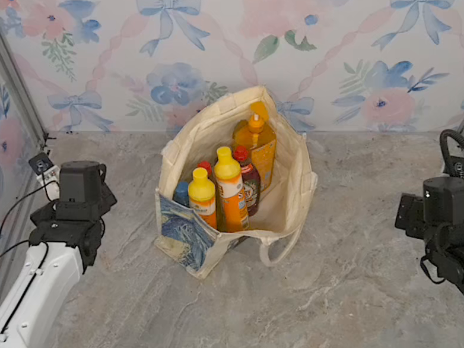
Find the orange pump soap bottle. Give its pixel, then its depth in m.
(258, 139), 1.000 m
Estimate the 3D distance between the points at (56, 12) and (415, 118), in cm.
96.4
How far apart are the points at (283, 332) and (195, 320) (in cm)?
18.1
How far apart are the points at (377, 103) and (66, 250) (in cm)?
93.3
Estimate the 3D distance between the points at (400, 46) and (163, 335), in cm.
85.2
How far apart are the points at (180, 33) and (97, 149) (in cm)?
39.0
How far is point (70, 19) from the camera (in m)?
1.01
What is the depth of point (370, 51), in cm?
107.2
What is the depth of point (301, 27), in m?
1.03
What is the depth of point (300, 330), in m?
0.89
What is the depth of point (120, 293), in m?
0.94
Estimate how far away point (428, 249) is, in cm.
64.6
